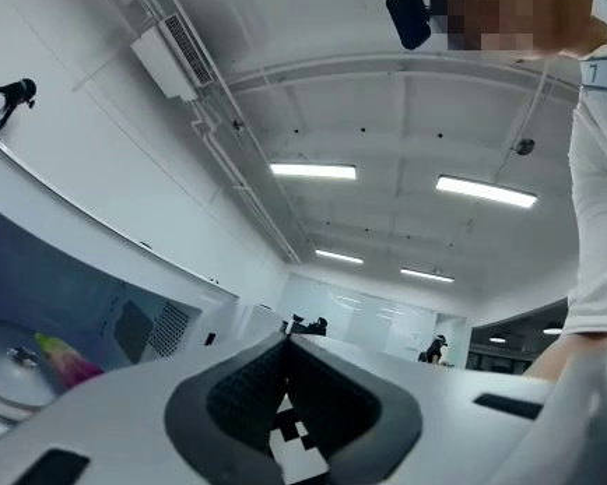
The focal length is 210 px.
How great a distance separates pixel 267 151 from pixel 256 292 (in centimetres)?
351.1

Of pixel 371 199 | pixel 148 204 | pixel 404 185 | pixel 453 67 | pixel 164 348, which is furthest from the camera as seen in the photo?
pixel 371 199

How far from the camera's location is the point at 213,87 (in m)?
2.261

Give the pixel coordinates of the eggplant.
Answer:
(69,362)

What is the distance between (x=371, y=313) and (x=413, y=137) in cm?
431.2

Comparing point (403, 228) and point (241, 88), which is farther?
point (403, 228)

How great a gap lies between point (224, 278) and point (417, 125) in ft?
13.910

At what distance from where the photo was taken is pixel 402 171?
316.0cm

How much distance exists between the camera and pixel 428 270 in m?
5.588

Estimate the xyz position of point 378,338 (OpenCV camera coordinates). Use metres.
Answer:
(1.920, 2.453, 5.038)

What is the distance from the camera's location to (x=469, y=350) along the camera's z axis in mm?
4301

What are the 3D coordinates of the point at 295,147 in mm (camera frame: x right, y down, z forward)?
(-117, -1638, 3432)

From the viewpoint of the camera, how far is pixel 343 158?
3.323 meters

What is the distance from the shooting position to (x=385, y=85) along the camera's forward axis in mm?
2037

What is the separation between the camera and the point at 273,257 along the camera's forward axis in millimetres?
5919

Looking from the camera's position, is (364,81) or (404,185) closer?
(364,81)

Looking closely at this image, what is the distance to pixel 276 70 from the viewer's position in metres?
1.934

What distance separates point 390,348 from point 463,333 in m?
1.989
